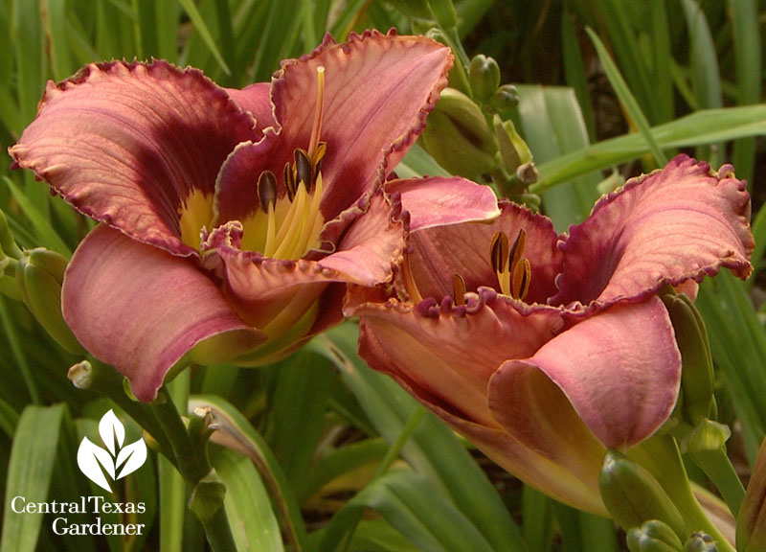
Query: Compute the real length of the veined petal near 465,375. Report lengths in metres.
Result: 0.09 meters.
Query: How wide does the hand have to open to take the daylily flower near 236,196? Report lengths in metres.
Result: About 0.12 meters, judging by the image.
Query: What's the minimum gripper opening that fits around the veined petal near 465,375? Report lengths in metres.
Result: About 0.04 meters.
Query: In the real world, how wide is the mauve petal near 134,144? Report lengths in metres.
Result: Somewhere near 0.05 meters.
